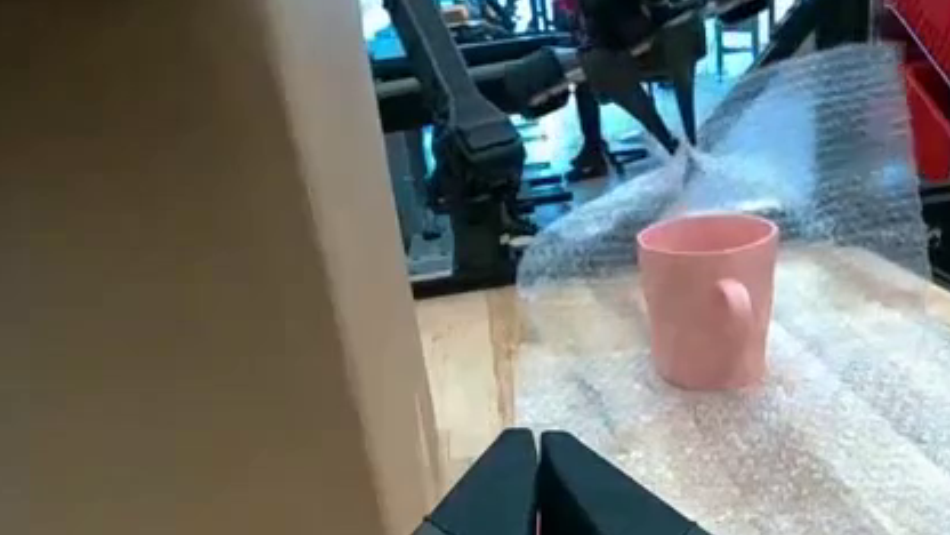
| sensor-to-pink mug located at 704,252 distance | 428 mm |
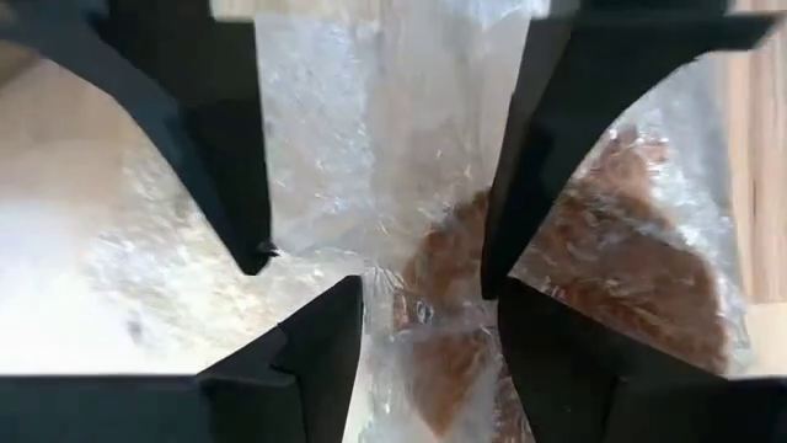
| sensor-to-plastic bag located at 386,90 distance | 221 mm |
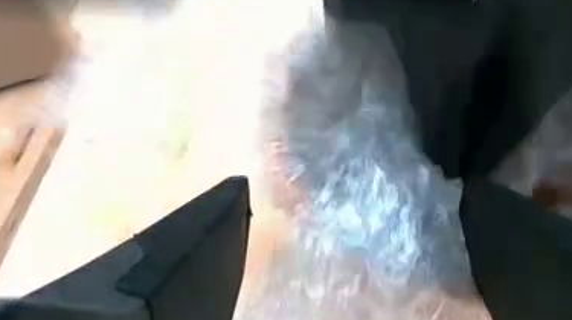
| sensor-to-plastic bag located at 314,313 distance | 166 mm |
